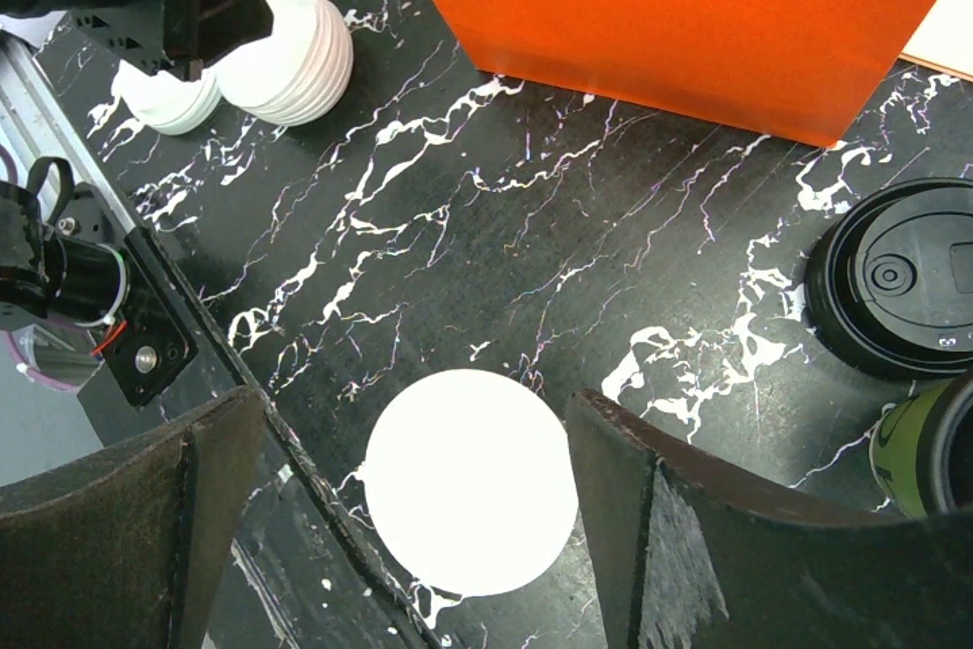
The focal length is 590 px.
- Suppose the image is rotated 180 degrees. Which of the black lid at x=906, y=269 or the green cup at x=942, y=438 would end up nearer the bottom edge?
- The black lid.
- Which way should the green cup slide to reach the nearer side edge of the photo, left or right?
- Right.
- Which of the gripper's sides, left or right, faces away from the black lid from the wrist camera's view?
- Left.
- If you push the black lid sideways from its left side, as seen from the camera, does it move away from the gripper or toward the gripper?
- Away from the gripper.
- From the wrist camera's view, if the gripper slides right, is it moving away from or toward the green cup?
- Toward.
